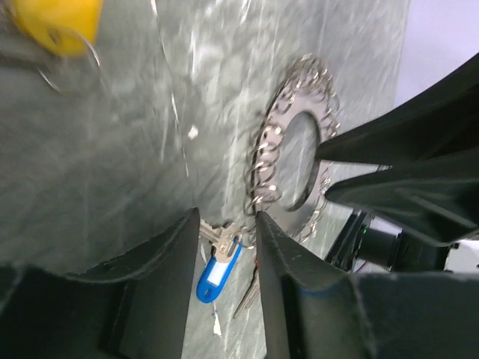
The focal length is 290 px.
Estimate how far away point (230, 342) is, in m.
0.228
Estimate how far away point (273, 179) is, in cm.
22.7
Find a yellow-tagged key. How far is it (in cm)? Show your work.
Pixel: (57, 22)
Opposite edges: (19, 28), (97, 28)
Size in the image = 97 - 19 = 78 px
True size: about 2.1 cm
Distance from the camera = focal length * true size / size in the image = 290 * 2.1 / 78 = 7.8 cm
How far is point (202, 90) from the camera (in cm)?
14.3
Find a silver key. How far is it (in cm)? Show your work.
Pixel: (223, 238)
Opposite edges: (216, 260), (221, 226)
Size in the image = sqrt((221 - 216)^2 + (260 - 226)^2) = 34 px
True size: about 2.1 cm
Distance from the camera = focal length * true size / size in the image = 290 * 2.1 / 34 = 17.9 cm
